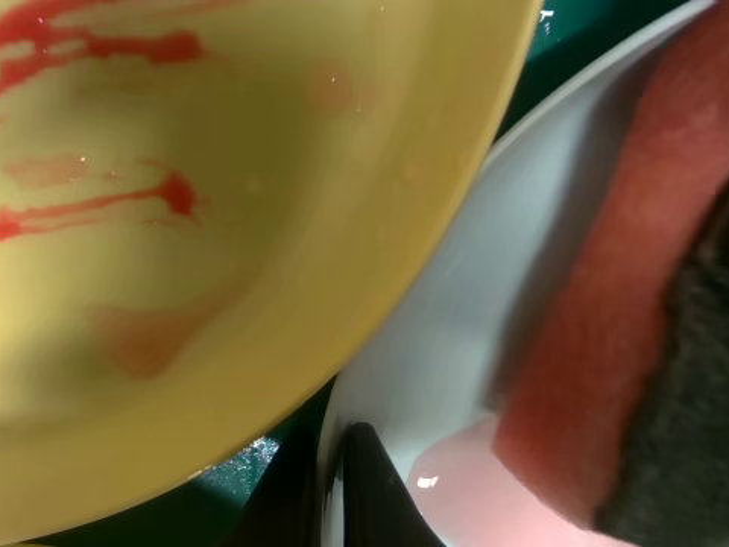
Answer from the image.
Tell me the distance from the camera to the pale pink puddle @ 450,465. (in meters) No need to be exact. 0.11
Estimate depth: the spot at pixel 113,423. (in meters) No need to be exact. 0.08
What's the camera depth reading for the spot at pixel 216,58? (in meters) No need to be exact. 0.07
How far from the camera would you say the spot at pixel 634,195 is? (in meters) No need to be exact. 0.09
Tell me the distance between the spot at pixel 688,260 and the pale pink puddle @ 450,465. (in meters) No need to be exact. 0.06
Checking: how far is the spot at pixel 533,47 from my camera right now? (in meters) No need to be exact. 0.08
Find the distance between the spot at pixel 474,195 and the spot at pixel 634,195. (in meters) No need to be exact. 0.03
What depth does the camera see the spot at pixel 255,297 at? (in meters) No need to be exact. 0.08
